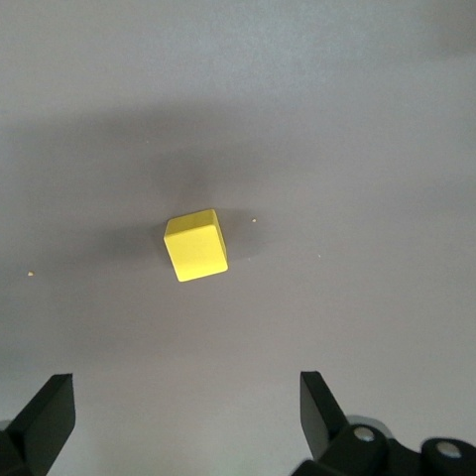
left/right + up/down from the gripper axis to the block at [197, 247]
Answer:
The in-plane displacement from the gripper axis to the block at [197, 247] amounts to 0.1 centimetres to the left and 3.0 centimetres up.
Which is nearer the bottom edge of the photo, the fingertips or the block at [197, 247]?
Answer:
The fingertips are closer to the bottom edge than the block at [197, 247].
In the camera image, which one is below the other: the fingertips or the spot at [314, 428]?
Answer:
The spot at [314, 428] appears below the fingertips in the camera image.
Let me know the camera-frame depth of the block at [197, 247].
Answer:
The camera is 35.3 centimetres from the block at [197, 247].
